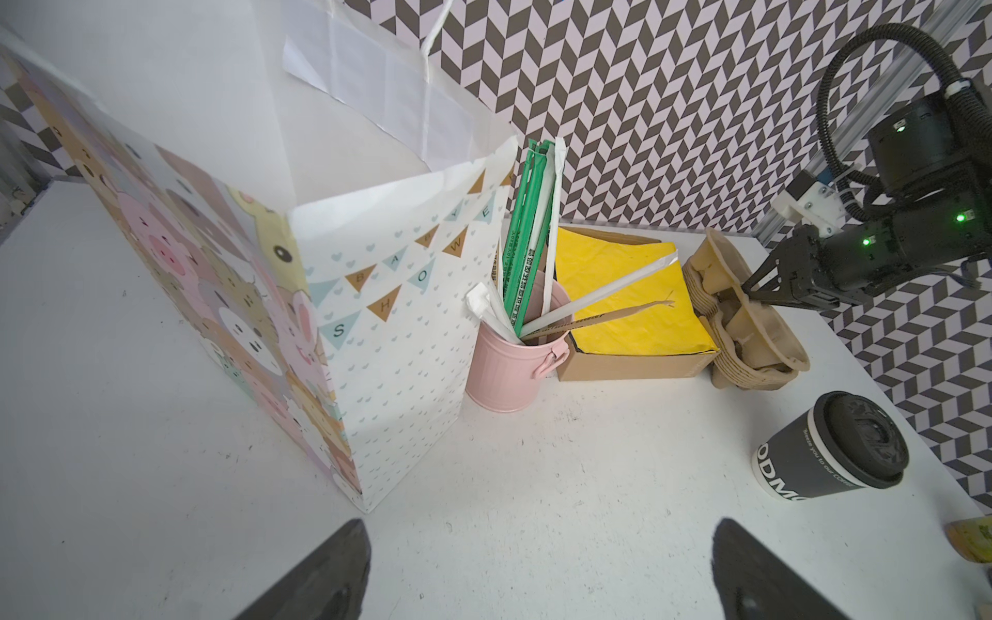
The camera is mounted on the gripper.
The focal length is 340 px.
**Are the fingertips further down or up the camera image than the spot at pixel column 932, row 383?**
Down.

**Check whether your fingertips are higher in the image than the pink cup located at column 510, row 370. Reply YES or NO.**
NO.

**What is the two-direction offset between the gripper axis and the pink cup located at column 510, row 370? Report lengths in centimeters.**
Left by 1.8 centimeters, down by 8.2 centimeters.

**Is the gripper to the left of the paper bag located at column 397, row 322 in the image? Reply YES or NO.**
NO.

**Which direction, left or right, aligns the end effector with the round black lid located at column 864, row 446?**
Right.

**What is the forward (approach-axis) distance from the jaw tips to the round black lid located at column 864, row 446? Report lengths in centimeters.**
Roughly 18.1 centimeters.

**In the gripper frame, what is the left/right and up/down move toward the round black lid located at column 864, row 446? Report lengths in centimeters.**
Right by 30.7 centimeters, down by 13.6 centimeters.

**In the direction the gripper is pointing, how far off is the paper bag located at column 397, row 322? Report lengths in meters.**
Roughly 0.090 meters.

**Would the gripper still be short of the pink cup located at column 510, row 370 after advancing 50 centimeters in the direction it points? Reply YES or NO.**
NO.

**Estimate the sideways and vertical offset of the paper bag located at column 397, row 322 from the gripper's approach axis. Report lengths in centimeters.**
Left by 6.3 centimeters, up by 2.1 centimeters.

